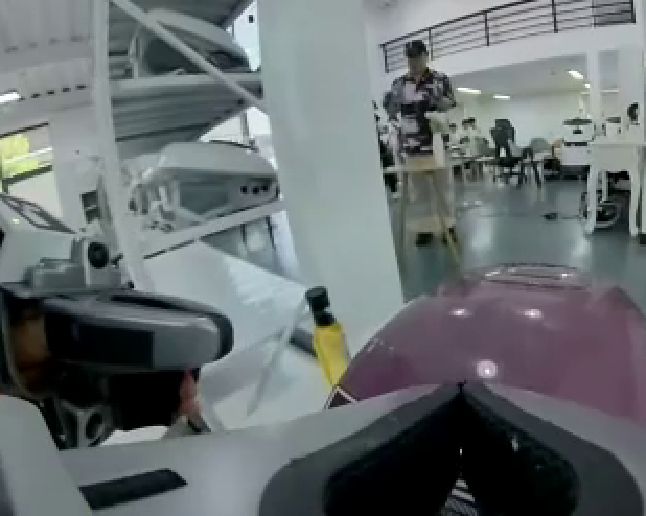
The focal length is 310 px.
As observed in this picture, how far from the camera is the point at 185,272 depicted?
2.077m

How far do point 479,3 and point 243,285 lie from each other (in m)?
7.234

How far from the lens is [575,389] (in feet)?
0.499

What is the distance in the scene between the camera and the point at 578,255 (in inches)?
65.21

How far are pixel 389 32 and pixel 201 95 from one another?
785.4cm

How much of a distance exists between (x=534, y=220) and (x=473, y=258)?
1027 millimetres

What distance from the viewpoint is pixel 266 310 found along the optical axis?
1.325m

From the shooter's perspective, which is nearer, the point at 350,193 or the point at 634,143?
the point at 350,193

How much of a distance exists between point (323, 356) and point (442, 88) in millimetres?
2222

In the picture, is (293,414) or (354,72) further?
(354,72)

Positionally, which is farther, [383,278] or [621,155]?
[621,155]

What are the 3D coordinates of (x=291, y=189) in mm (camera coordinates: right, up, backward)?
(-97, 200, -966)

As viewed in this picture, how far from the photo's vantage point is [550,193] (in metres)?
3.306

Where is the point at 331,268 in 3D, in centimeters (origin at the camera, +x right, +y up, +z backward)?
(2.4, -3.1, -98.2)

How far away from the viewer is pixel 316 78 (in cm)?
82.6

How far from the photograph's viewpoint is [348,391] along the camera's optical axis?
0.809 feet

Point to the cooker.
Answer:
(511,337)

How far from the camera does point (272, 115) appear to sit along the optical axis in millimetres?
925
